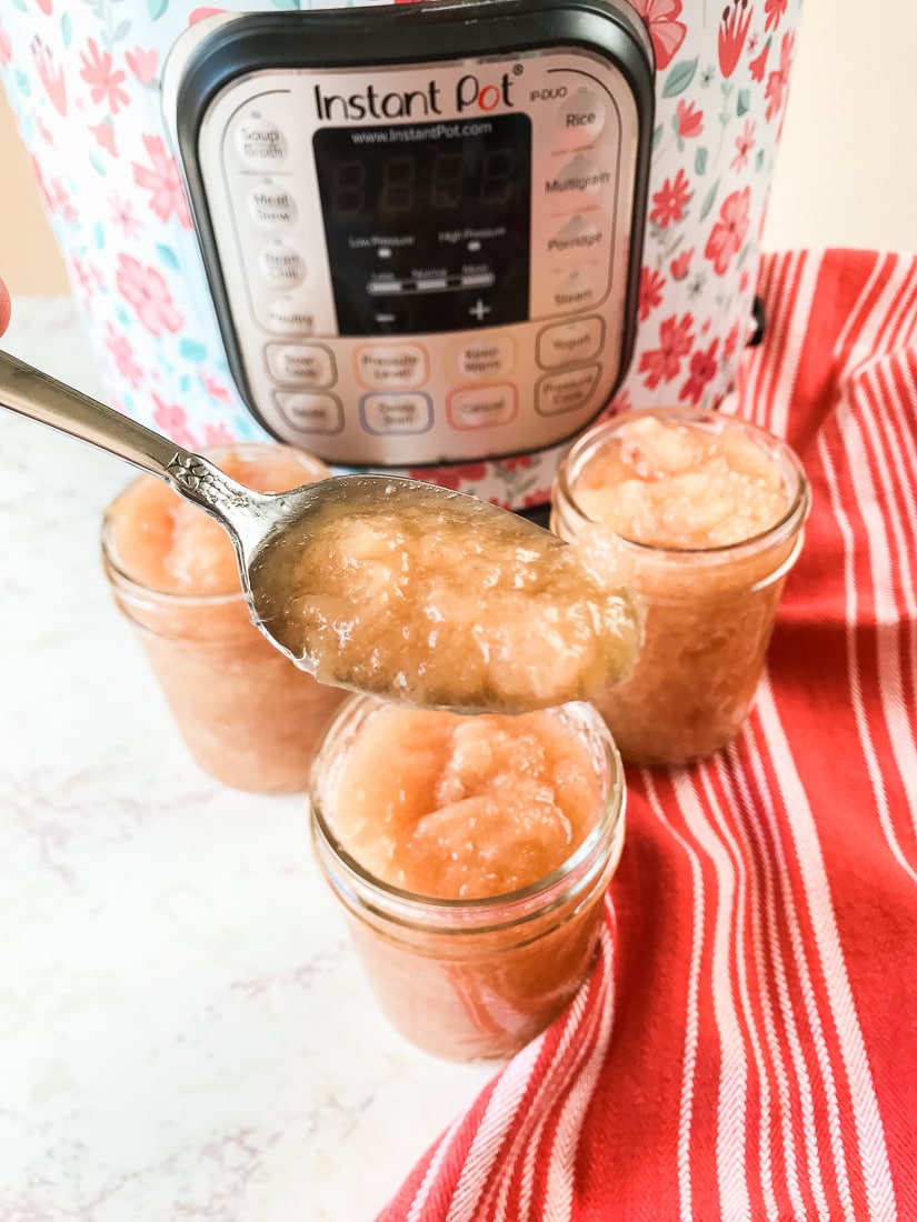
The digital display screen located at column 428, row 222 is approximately 65 mm in width.
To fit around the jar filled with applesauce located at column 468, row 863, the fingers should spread 78 mm.
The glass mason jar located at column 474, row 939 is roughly 80 mm across.
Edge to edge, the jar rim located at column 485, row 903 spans 75 mm.
